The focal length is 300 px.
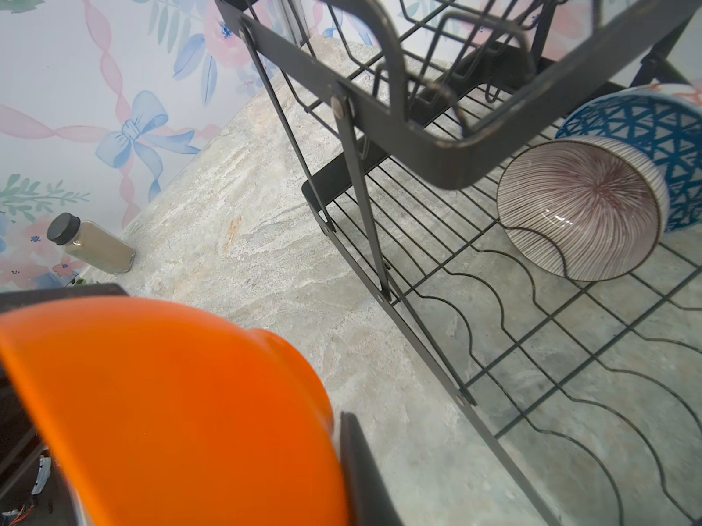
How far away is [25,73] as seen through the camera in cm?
35.6

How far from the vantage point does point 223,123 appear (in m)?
0.600

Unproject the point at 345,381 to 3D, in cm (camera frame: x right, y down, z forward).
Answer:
(-0.8, 11.4, 30.4)

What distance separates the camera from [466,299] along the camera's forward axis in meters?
0.313

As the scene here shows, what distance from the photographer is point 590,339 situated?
10.88 inches

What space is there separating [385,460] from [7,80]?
2.107 ft

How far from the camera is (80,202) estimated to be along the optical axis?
1.541 feet

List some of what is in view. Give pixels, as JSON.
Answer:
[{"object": "blue triangle-patterned bowl", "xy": [667, 150]}]

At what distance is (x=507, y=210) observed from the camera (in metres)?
0.307

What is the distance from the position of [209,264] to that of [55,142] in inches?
12.38

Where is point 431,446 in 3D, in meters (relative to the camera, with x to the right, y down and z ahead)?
(0.068, 0.150, 0.269)

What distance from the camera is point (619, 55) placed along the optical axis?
93 millimetres

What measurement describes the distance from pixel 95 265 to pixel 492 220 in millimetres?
552

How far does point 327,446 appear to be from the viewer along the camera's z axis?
0.068m

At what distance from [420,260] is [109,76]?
54.5 centimetres

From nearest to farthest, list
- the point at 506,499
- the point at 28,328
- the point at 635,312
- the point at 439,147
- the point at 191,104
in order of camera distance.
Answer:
the point at 28,328, the point at 439,147, the point at 506,499, the point at 635,312, the point at 191,104

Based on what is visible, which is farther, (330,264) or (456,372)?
(330,264)

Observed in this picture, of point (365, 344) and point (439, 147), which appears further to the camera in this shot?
point (365, 344)
